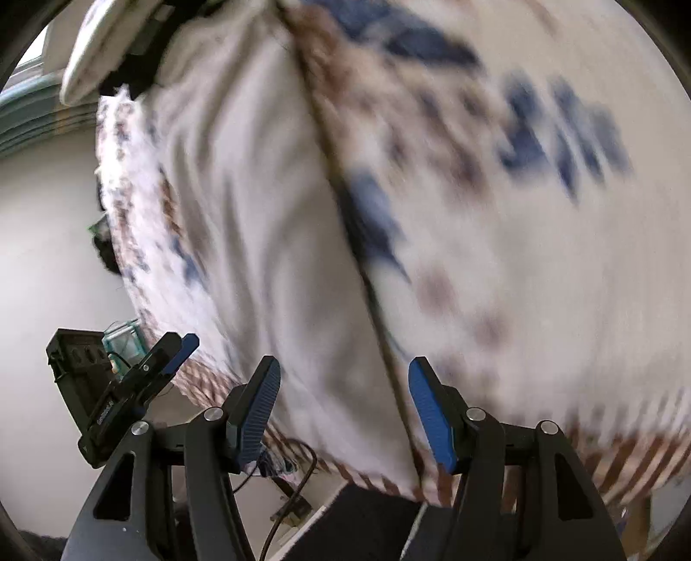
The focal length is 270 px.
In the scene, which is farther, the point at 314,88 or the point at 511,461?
the point at 314,88

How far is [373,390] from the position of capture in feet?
0.577

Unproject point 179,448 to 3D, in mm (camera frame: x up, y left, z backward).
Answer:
(-46, 49, -57)

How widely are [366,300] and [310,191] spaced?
2.93 inches

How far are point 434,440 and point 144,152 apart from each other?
1.625 feet

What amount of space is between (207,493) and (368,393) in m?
0.147

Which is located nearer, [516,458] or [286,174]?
[516,458]

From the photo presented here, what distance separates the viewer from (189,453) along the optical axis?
51 mm

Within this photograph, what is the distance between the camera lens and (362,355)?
0.168 m

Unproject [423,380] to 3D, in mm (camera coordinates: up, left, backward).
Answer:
(-34, -30, -95)

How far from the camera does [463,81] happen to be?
0.276ft

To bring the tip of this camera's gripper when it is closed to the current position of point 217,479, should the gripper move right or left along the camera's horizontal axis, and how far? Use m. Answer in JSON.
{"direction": "left", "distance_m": 0.031}

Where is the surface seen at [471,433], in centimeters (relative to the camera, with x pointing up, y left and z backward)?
(-4.2, -3.8, -6.4)

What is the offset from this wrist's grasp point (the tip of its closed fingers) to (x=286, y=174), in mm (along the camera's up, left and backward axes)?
(103, 34, -8)

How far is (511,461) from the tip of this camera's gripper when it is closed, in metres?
0.089

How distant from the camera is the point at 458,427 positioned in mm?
67

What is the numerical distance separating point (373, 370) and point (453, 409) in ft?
0.322

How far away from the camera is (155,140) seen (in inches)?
10.06

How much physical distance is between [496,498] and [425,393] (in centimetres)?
5.5

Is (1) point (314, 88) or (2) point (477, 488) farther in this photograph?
(1) point (314, 88)

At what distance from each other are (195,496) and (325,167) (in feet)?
0.528

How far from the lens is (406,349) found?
163 millimetres

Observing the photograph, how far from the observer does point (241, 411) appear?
75mm

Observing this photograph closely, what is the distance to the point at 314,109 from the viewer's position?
135mm
